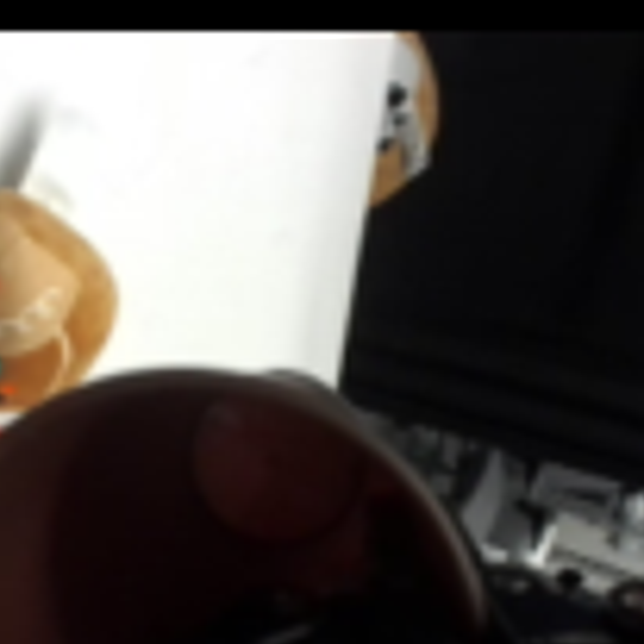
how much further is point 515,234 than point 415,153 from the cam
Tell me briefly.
Point 515,234 is more remote from the camera than point 415,153 by 7.5 inches.
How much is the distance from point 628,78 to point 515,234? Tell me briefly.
The distance of point 628,78 from point 515,234 is about 10.2 inches.
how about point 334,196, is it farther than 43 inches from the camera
No.
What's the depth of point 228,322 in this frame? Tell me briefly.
Seen from the camera, point 228,322 lies at a depth of 23.0 inches.
